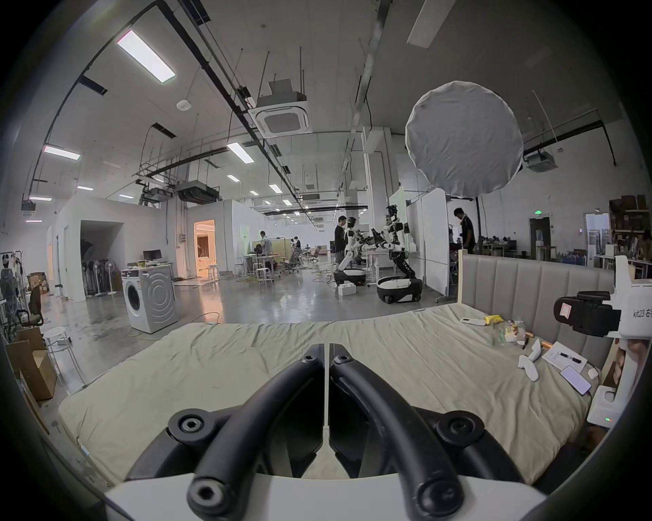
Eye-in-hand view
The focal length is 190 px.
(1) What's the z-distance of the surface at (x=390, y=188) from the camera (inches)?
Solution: 231.0
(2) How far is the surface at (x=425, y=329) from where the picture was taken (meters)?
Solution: 0.880
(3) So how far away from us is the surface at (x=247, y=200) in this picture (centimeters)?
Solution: 750.7
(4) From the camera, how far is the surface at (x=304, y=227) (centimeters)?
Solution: 748.1
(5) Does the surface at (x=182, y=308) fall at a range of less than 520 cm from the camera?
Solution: Yes
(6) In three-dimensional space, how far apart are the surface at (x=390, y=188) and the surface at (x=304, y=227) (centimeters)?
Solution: 355.9
